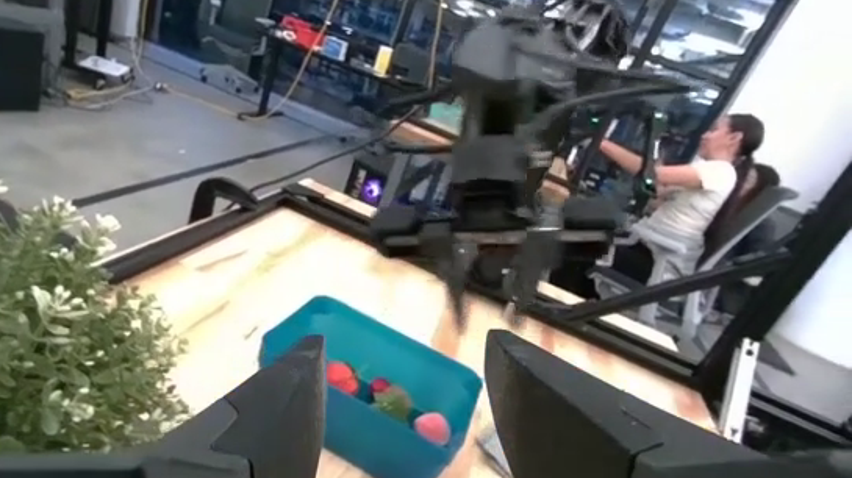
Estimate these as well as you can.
Shift needed to aim at the plant, excluding any forward motion? Round it.
5 inches to the left, 1 inch down
